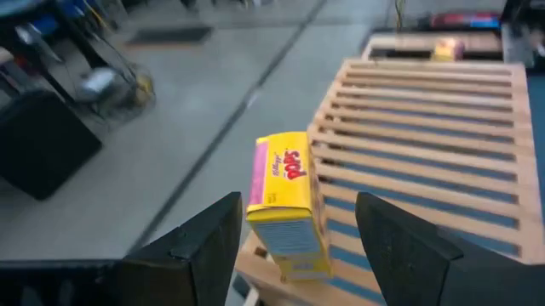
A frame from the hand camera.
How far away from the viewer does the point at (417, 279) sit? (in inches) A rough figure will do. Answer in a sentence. The point at (417, 279) appears at a camera distance of 3 in.
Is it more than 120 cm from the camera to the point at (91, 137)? Yes
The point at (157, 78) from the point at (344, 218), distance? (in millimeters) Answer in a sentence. The segment joining the point at (157, 78) and the point at (344, 218) has a length of 3129 mm.
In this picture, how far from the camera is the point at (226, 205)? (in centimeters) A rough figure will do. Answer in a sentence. From the lens, the point at (226, 205) is about 9 cm away.
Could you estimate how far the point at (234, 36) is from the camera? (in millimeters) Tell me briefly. The point at (234, 36) is at a depth of 3195 mm.
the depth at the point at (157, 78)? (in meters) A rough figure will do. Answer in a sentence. The point at (157, 78) has a depth from the camera of 2.96 m.
